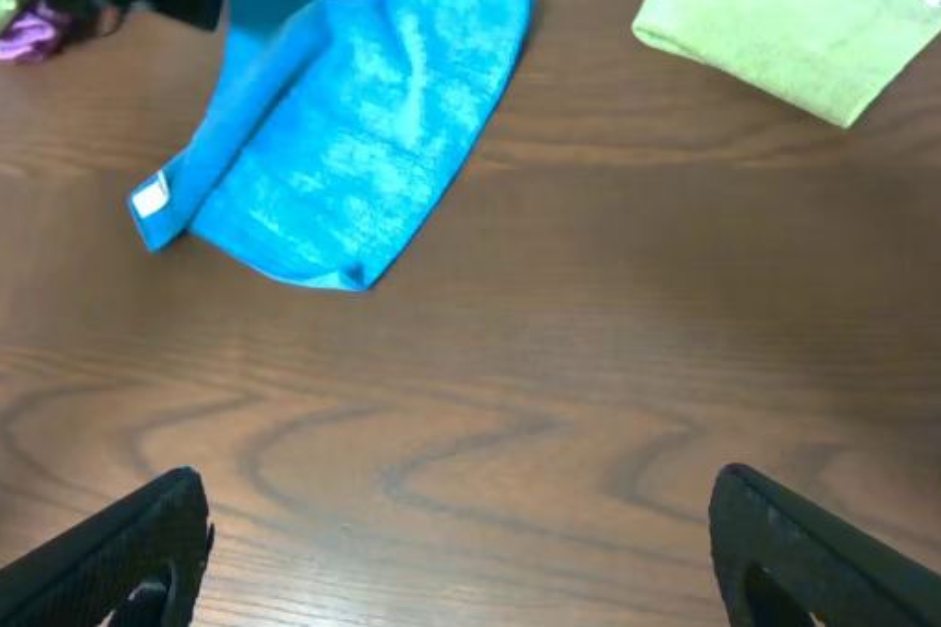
> Is the white tag seen at <150, 200> sitting left or right of the fingertips?
For the white tag seen at <150, 200>, it's left.
> How far away does the white tag seen at <150, 200> sit from the point where this was shot? Report lengths in mm.
Depth: 459 millimetres.
